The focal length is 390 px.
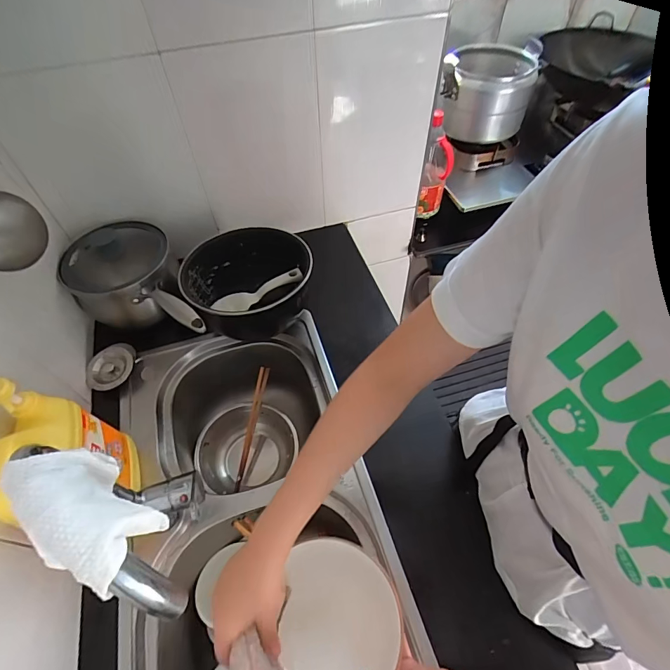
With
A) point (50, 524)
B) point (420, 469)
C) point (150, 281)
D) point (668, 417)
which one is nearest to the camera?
point (668, 417)

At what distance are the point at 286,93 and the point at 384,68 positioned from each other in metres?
0.223

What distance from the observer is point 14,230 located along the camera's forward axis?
1.533 ft

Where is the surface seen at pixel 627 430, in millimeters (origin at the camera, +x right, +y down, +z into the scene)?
(186, 60, 248)

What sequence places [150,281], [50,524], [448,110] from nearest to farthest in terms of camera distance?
[50,524] → [150,281] → [448,110]

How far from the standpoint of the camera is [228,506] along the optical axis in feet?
1.968

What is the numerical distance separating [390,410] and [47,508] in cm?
28.6

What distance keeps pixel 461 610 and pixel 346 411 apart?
534 mm

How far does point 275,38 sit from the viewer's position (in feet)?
2.013

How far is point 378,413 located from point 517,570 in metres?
0.277

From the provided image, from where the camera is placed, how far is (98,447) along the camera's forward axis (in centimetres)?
51.5

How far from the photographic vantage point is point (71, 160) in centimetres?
72.2

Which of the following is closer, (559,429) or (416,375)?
(559,429)

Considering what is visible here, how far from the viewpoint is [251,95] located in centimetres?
81.1

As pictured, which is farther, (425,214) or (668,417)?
(425,214)

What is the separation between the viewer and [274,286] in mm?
775

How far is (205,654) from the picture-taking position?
22.00 inches

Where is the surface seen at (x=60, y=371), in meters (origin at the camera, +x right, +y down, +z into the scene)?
(-0.457, 0.060, 0.652)

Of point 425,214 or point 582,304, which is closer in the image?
point 582,304

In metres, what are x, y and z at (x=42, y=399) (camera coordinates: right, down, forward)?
(-0.355, 0.078, 0.474)

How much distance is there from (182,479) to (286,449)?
11.27 inches

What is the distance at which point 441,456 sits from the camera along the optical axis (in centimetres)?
78.2

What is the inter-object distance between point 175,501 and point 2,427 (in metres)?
0.214
